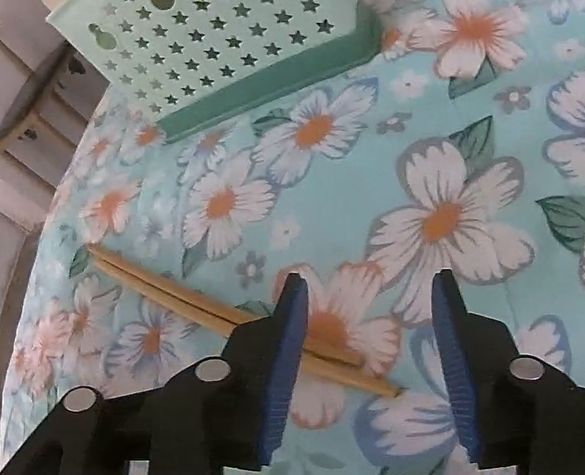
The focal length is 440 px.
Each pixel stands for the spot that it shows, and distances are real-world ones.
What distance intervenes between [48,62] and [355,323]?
5.242 ft

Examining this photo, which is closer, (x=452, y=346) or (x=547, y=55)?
(x=452, y=346)

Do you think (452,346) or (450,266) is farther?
(450,266)

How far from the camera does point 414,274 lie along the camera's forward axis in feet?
0.53

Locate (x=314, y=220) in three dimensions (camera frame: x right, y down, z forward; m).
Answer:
(0.010, -0.008, 0.201)

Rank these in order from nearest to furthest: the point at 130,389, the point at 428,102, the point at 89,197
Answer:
the point at 428,102 → the point at 130,389 → the point at 89,197

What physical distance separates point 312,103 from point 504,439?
0.20 m

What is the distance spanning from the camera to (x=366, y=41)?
23.6cm

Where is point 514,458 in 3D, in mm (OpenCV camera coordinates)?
(37, 41, 65)

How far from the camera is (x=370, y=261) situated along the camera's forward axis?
0.18 metres

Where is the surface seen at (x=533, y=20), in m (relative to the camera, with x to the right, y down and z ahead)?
(0.124, -0.113, 0.186)

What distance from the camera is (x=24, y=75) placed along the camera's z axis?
1470 mm

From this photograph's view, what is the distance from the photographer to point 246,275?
0.21 m

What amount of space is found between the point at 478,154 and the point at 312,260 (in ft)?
0.28

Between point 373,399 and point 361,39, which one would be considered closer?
point 373,399

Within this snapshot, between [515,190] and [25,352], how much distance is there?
370 millimetres

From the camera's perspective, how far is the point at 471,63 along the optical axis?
19.2 cm

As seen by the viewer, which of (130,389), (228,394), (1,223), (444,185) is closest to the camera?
(228,394)

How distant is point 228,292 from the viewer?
8.48 inches

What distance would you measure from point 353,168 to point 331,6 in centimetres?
9.9

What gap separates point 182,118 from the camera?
1.032ft

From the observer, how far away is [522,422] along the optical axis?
2.58 inches

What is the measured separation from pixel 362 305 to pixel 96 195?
0.26 metres
